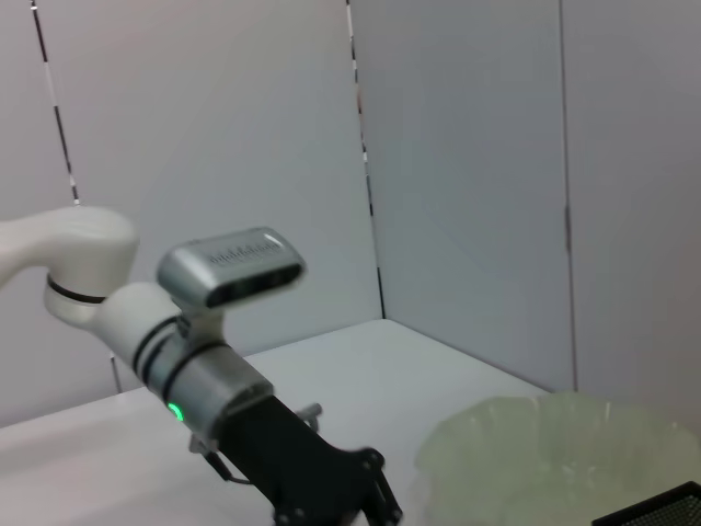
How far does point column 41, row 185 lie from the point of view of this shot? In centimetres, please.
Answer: approx. 80.4cm
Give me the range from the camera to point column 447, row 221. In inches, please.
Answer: approx. 33.3in
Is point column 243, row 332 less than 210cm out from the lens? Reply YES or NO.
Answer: YES
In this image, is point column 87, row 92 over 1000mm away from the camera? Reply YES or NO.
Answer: NO
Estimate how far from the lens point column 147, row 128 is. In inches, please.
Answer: approx. 33.5in
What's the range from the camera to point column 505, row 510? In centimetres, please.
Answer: approx. 53.8cm
